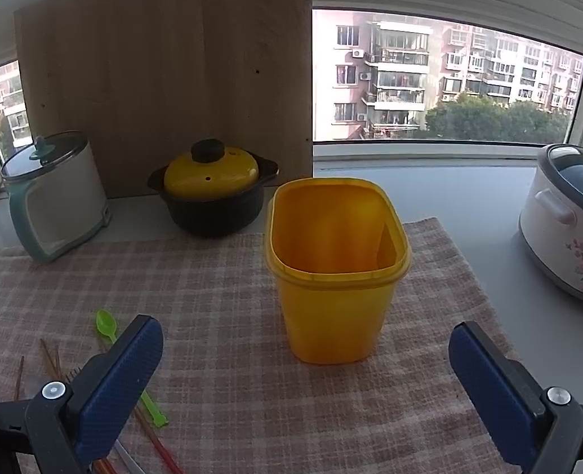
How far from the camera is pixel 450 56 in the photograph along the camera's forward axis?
0.60 meters

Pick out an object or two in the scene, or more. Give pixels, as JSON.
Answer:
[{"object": "bin", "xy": [335, 270]}]

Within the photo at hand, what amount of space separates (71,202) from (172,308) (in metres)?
0.24

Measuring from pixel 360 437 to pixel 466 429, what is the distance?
10.3 centimetres

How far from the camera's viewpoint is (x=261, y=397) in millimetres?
312

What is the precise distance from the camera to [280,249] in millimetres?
337

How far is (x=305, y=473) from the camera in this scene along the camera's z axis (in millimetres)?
250

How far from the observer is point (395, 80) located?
0.64 m

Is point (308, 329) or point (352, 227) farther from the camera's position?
point (352, 227)

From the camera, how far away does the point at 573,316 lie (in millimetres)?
352

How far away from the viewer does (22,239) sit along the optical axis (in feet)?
1.29

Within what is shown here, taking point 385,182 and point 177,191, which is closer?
point 177,191

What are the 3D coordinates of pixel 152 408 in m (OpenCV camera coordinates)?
(-0.138, 0.171, 0.294)

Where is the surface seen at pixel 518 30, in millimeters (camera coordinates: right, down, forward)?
(483, -435, 522)

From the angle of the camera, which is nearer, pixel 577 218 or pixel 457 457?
pixel 457 457

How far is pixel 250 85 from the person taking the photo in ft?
1.71

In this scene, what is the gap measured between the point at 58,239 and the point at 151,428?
0.34 meters

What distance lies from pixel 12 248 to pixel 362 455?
2.094 ft
